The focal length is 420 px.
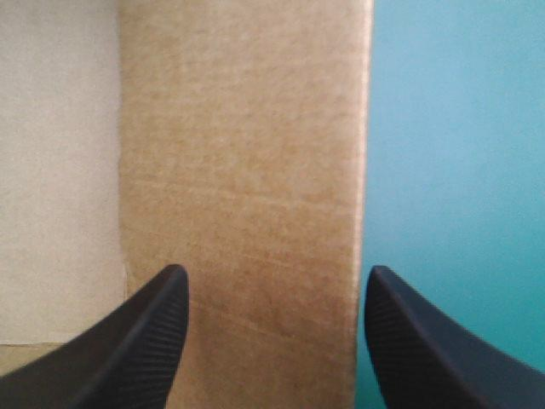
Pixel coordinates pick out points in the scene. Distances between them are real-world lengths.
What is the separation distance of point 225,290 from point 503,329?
16.8 centimetres

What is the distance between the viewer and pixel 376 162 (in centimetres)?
21.7

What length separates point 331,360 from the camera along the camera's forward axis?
0.11 m

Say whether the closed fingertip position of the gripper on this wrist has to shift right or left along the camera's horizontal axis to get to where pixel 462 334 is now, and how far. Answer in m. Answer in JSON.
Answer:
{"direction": "right", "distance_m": 0.037}

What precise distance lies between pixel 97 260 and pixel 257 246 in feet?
0.38

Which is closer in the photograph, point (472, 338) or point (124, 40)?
point (472, 338)

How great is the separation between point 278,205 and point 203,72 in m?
0.06

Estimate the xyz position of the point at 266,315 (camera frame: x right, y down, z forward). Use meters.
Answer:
(-0.002, 0.040, 0.130)

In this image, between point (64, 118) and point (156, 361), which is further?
point (64, 118)

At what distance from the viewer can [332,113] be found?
104 mm

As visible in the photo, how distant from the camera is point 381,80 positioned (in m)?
0.21

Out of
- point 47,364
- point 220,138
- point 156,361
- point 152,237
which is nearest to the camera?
point 47,364

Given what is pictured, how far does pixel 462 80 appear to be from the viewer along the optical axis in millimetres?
216

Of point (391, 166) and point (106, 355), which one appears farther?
point (391, 166)

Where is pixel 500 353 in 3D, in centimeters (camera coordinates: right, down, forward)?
(4.2, 3.1, 7.8)

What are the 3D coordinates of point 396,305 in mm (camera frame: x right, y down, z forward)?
(29, 28, 97)

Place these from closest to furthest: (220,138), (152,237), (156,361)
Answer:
(156,361)
(220,138)
(152,237)

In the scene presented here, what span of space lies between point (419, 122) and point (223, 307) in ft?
0.45

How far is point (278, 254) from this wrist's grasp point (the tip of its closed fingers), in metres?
0.01

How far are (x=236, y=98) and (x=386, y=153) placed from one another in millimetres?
112

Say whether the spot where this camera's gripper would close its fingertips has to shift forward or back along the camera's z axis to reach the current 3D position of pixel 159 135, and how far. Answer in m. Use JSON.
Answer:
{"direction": "forward", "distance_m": 0.046}

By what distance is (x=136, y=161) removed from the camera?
0.19 meters

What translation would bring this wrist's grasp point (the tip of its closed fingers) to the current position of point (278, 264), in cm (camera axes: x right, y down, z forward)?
(0.1, -0.8, 0.3)

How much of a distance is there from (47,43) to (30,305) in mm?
127

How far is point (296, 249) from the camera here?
11.8 cm

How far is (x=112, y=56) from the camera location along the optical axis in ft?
0.66

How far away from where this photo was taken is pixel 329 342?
0.11m
